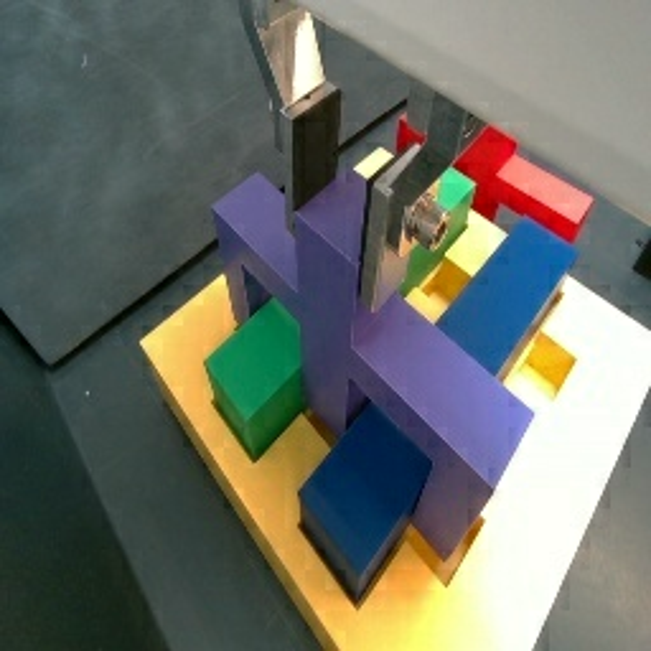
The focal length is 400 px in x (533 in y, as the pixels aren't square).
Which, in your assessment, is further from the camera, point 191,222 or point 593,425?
point 191,222

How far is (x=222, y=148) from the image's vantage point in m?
0.362

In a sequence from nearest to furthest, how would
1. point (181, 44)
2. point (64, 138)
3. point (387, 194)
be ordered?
point (387, 194) → point (64, 138) → point (181, 44)

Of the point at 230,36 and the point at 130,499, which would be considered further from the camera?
the point at 230,36

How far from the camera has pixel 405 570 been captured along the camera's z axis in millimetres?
180

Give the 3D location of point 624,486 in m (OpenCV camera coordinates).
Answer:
(0.194, 0.075, 0.250)

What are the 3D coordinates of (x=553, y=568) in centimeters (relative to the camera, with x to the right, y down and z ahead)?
(10.6, 8.1, 17.8)

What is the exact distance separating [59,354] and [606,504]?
1.259ft

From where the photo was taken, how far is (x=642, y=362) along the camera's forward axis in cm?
23.1

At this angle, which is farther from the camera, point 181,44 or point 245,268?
point 181,44

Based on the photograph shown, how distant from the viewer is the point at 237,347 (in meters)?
0.207

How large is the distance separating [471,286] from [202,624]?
0.206m

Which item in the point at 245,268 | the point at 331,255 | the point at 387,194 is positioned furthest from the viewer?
the point at 245,268

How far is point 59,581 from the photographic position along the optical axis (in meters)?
0.172

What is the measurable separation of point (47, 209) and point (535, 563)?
1.157 feet

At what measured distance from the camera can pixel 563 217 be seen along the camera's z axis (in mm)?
278

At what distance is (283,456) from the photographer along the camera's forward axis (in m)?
0.207

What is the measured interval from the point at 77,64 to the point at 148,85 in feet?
0.167

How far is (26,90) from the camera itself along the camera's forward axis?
287mm

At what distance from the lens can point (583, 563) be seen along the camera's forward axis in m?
0.228

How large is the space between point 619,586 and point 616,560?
0.011 metres

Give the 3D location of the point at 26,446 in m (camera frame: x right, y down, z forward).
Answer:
(-0.160, 0.049, 0.217)

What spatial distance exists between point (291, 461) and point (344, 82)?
0.340 meters
